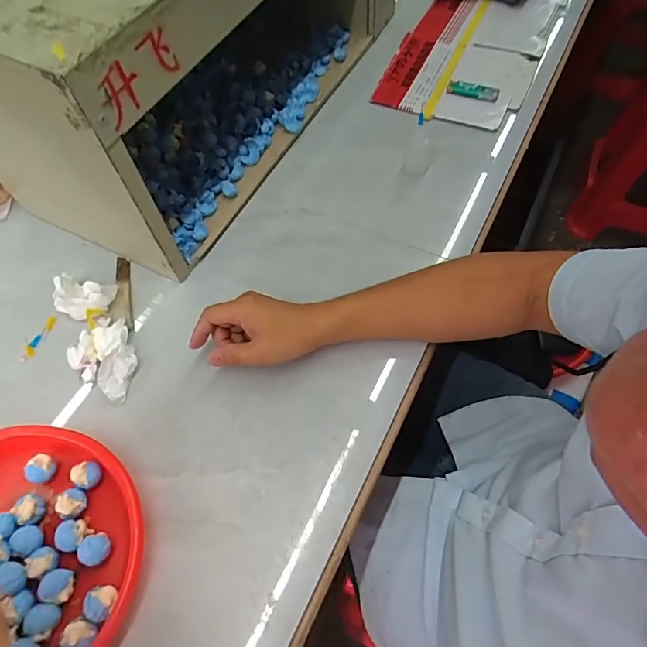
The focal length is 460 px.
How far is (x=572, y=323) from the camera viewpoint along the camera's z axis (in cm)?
43.6

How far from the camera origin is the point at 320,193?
25.63 inches

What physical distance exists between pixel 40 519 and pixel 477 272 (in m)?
0.504

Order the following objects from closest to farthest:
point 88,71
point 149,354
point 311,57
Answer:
point 88,71 → point 149,354 → point 311,57

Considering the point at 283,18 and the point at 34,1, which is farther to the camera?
the point at 283,18

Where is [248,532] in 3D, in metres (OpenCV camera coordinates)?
(-0.072, 0.202, 0.449)

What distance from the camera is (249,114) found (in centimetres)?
69.1

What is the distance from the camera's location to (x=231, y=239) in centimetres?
62.6

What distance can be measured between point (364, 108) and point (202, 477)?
0.583 m

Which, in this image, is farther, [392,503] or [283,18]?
[283,18]

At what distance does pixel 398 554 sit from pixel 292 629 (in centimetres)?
17.8

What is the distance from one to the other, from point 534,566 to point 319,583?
18.9cm

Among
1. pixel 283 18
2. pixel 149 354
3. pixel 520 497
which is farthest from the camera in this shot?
pixel 283 18

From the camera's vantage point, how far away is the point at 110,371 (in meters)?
0.519

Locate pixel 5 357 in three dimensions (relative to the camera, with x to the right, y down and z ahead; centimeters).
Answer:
(-38.2, 4.1, 55.5)

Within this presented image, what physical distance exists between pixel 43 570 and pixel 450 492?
1.364ft

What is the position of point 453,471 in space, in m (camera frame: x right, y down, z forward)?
(0.157, 0.179, 0.559)

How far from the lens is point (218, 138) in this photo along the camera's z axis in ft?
2.173

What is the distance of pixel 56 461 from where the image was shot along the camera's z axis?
1.581 ft

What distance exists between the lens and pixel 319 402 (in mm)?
504

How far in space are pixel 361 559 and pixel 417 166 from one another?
52.8 centimetres

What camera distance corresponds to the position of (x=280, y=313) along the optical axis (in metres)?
0.489

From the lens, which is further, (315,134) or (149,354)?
(315,134)
